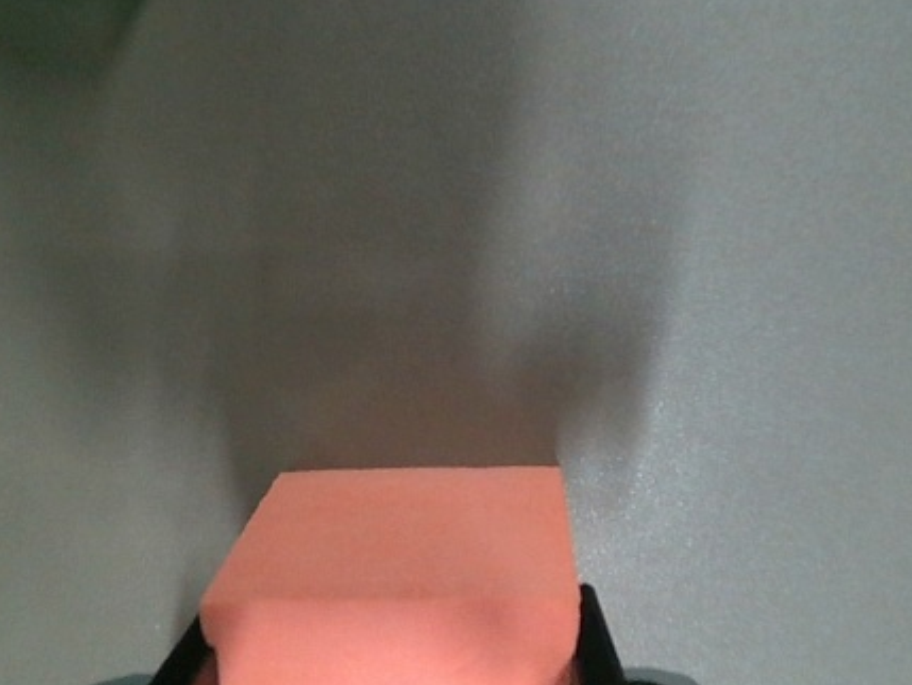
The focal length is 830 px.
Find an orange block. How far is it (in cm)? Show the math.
Position in the image: (394, 611)
Endpoints: (215, 648), (572, 648)
Span in the image = 572 - 215 = 357 px
Physical span ≈ 5.5 cm
Distance = focal length · physical span / span in the image = 830 · 5.5 / 357 = 12.8 cm
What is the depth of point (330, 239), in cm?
17.3
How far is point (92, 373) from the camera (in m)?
0.179
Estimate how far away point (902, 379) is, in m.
0.174
